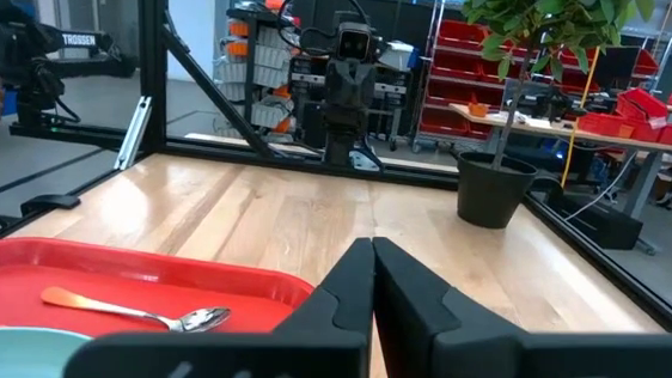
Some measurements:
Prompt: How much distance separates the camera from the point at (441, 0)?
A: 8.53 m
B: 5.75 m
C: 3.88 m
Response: C

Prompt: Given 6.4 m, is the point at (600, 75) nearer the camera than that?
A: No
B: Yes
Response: B

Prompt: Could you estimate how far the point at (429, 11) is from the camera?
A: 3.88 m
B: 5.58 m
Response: A

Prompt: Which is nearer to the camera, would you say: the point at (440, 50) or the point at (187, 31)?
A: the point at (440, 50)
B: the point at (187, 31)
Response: A

